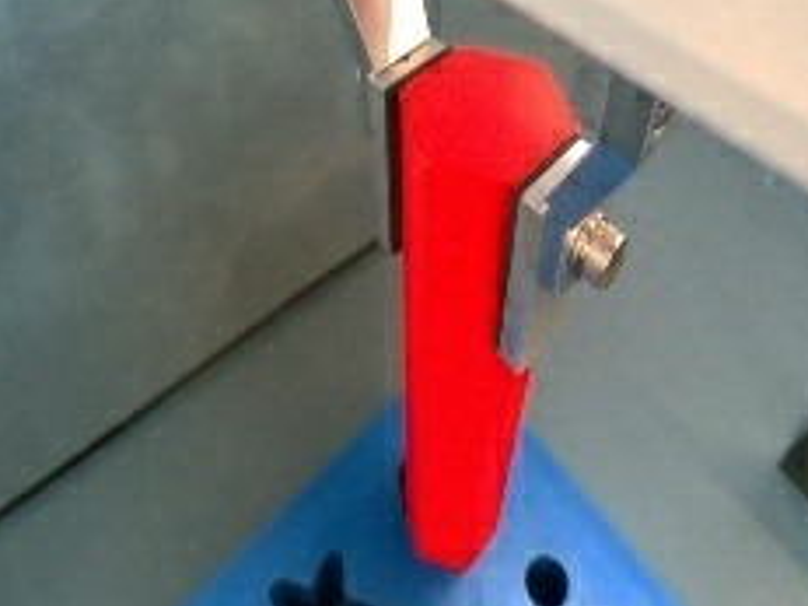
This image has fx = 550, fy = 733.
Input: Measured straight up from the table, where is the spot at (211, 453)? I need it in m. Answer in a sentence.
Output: It's 0.000 metres up.
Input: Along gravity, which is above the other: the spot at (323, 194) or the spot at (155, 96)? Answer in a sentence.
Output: It's the spot at (155, 96).
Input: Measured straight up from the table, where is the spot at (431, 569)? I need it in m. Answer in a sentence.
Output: It's 0.050 metres up.
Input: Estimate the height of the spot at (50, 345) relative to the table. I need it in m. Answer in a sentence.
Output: Its height is 0.040 metres.
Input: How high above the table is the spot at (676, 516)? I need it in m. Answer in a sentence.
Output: It's 0.000 metres up.
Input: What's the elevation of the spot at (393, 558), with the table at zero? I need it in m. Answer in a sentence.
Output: It's 0.050 metres up.
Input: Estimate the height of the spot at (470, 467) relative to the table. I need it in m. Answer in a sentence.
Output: Its height is 0.119 metres.
